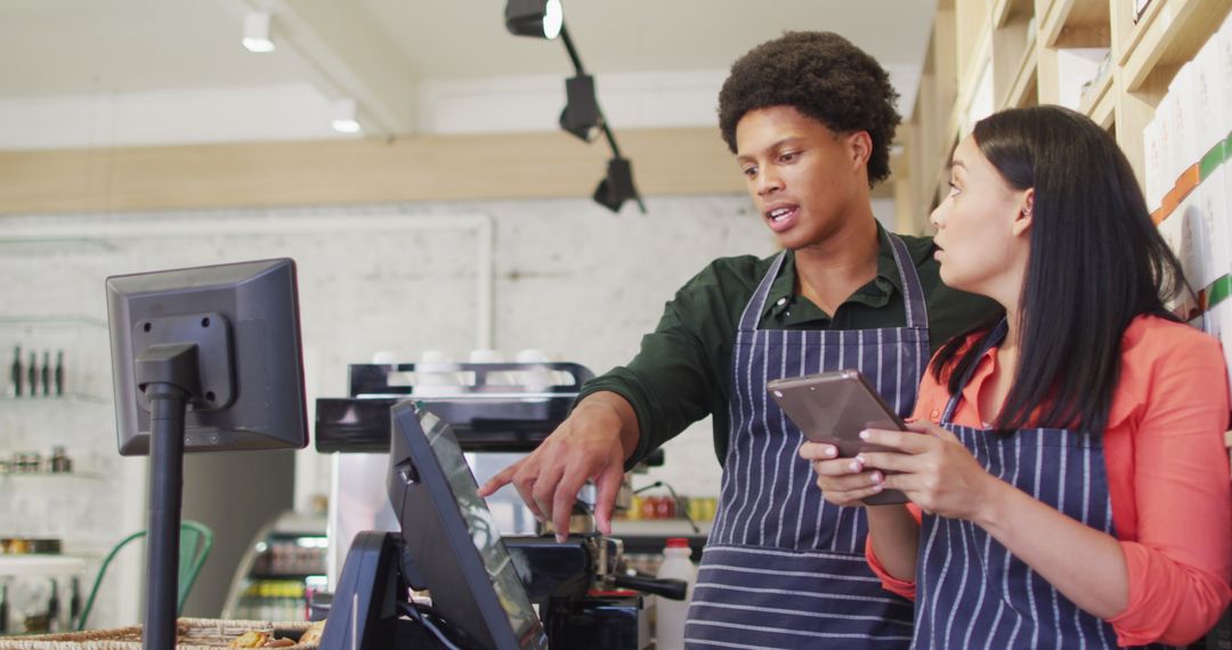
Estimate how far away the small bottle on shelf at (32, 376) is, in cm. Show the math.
Endpoints: (32, 351), (31, 396)
True span ≈ 24.7 cm
Span in the image = sqrt((32 - 31)^2 + (396 - 351)^2) = 45 px
Focal length ≈ 1160 px
Distance from the camera = focal length * true span / span in the image = 1160 * 24.7 / 45 = 636.7 cm
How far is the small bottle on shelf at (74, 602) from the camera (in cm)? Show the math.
Endpoints: (75, 575), (74, 629)
True span ≈ 28.7 cm
Span in the image = sqrt((75 - 74)^2 + (629 - 575)^2) = 54 px
Distance from the camera = focal length * true span / span in the image = 1160 * 28.7 / 54 = 616.5 cm
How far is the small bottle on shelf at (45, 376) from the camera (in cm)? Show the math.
Endpoints: (44, 351), (46, 397)
True span ≈ 25.0 cm
Span in the image = sqrt((46 - 44)^2 + (397 - 351)^2) = 46 px
Distance from the camera = focal length * true span / span in the image = 1160 * 25.0 / 46 = 630.4 cm
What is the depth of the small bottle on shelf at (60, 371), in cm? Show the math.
Endpoints: (59, 350), (59, 396)
True span ≈ 25.1 cm
Span in the image = 396 - 350 = 46 px
Distance from the camera = focal length * true span / span in the image = 1160 * 25.1 / 46 = 633.0 cm
